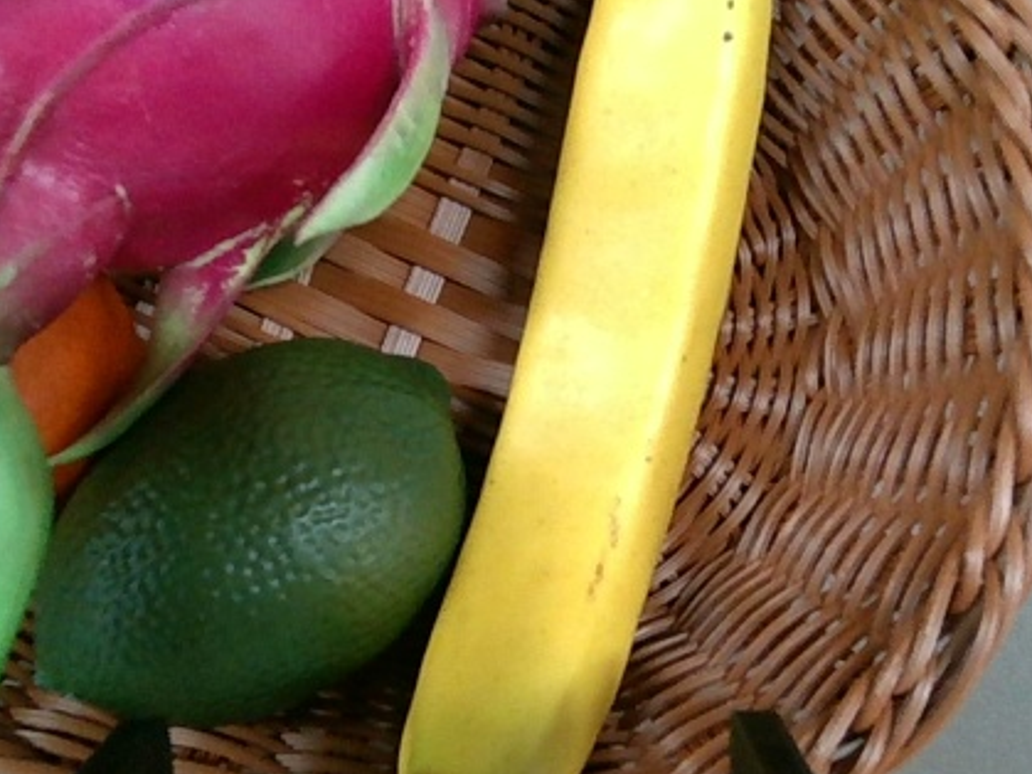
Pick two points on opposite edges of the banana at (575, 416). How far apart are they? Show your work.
Actual size ~ 3.6 cm
Endpoints: (507, 397), (687, 448)
Size in pixels = sqrt((687 - 507)**2 + (448 - 397)**2) = 187 px
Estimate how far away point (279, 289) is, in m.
0.23
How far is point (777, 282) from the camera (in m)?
0.22
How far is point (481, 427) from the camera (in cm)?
21.8
